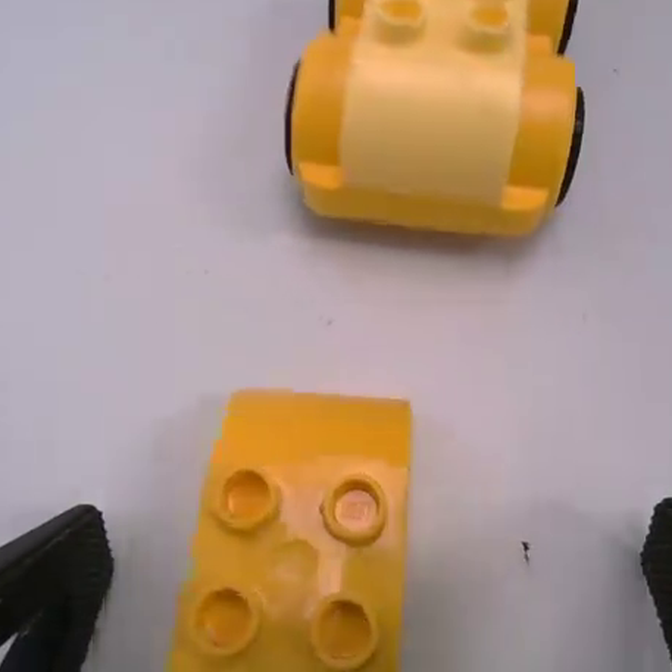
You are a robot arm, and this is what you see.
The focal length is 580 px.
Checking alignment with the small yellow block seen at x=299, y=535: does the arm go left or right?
Left, no doubt.

